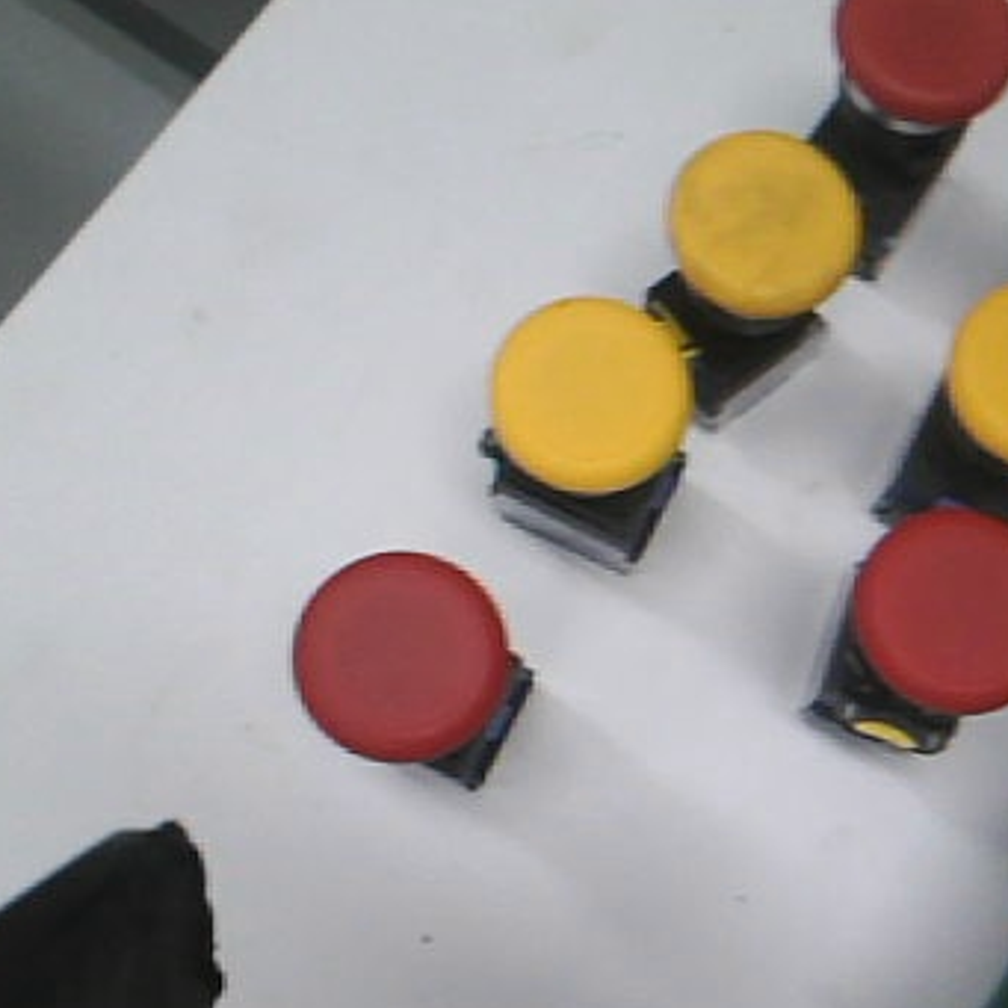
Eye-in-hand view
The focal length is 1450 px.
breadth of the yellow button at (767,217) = 3.6 cm
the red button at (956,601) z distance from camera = 26.3 cm
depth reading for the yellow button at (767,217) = 27.8 cm
